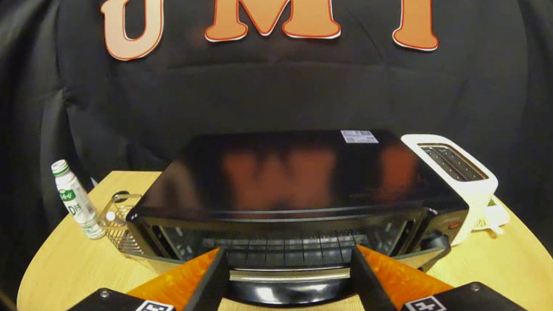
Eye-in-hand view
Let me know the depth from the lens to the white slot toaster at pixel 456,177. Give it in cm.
About 28.2 centimetres.
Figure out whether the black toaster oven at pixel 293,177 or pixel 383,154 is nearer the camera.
The black toaster oven at pixel 293,177.
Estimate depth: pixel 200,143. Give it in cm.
About 30.3 centimetres.
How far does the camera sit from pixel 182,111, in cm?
About 66.0 centimetres.
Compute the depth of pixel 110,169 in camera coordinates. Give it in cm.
About 78.7 centimetres.
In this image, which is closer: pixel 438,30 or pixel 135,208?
Pixel 135,208.
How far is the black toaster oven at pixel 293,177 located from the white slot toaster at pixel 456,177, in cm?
About 26.2 centimetres.
